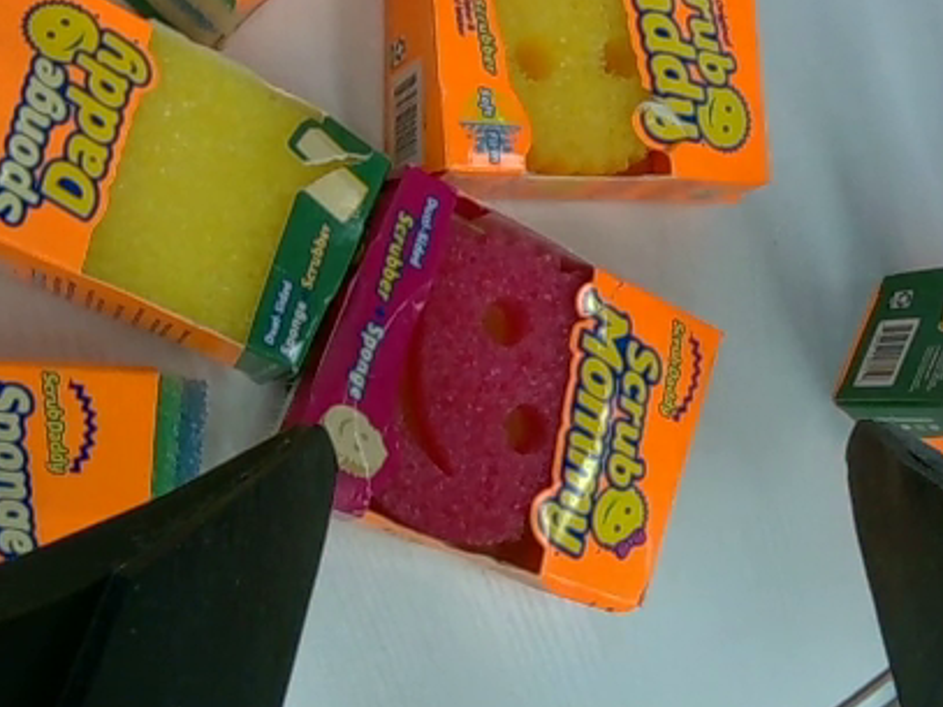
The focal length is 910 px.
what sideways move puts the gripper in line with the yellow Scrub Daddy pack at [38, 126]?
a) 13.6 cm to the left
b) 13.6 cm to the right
a)
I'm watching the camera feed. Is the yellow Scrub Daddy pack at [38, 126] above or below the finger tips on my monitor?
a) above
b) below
a)
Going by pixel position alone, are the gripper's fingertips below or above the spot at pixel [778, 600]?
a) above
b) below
a)
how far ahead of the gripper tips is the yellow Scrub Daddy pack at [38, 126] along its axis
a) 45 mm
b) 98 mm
b)
